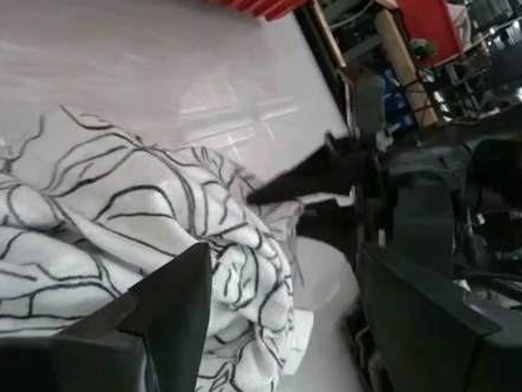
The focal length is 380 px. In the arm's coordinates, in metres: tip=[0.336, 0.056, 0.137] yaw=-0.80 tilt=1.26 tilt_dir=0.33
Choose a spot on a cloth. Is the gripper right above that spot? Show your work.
Cloth: at (9, 249)
Where the gripper would land: (30, 352)
Gap right in the picture ~ -0.037 m
Gap up in the picture ~ 0.024 m
Picture right, in the arm's axes = (cos(yaw), sin(yaw)) = (cos(-0.80), sin(-0.80)) = (0.697, -0.717)
Picture up, in the arm's axes = (-sin(yaw), cos(yaw)) = (0.717, 0.697)
Move = gap right * picture right + gap up * picture up = -0.037 * (0.697, -0.717) + 0.024 * (0.717, 0.697) = (-0.009, 0.043) m
Goal = tip + move = (0.336, 0.056) + (-0.009, 0.043) = (0.327, 0.099) m
Distance to move = sqrt((-0.009)**2 + 0.043**2) = 0.044 m
Lined up (within 0.02 m)? 0.044 >= 0.02, so no
